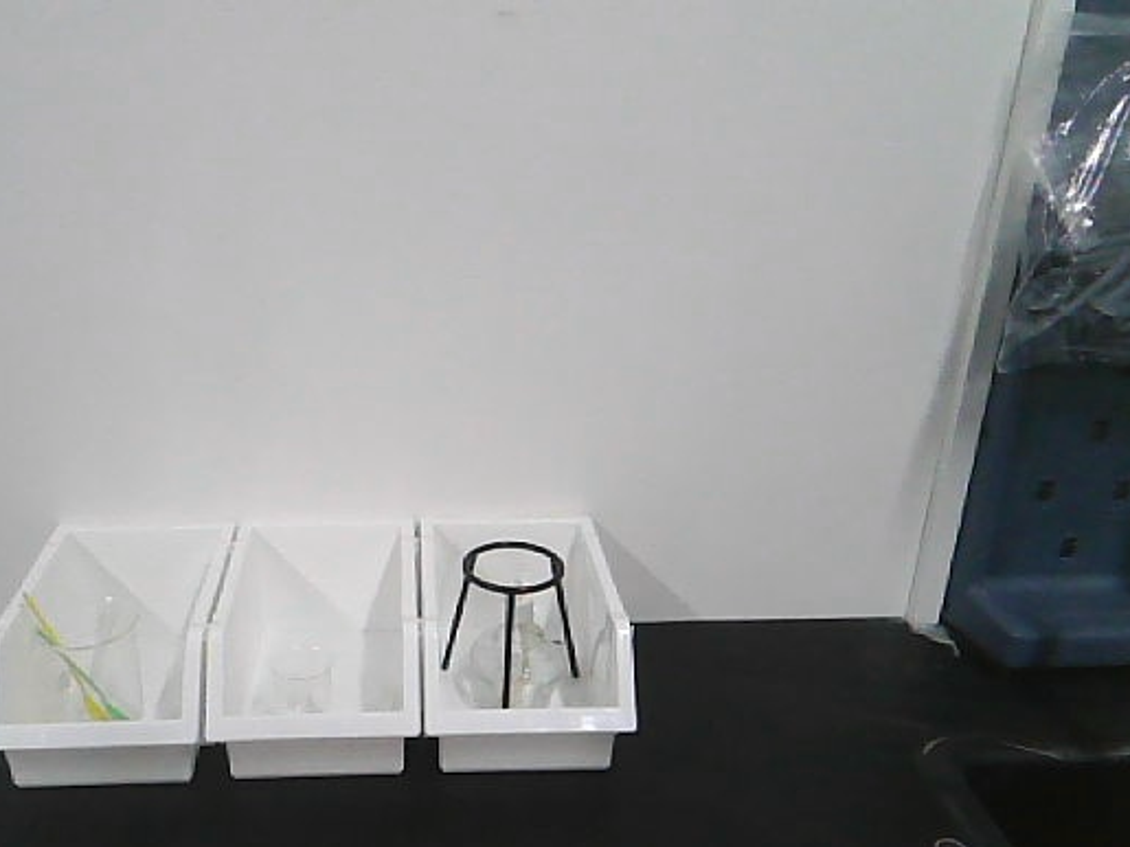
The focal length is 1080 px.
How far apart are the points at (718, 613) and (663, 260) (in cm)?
33.5
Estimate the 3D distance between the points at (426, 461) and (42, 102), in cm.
41.1
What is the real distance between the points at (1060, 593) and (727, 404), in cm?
35.4
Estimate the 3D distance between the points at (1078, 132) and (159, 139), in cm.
69.3
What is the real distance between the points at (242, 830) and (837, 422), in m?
0.60
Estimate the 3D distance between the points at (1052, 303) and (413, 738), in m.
0.58
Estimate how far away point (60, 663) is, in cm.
84.2
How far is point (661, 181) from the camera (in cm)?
85.2
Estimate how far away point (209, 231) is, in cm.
85.3
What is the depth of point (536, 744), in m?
0.80
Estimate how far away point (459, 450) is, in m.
0.94
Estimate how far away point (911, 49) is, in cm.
82.5
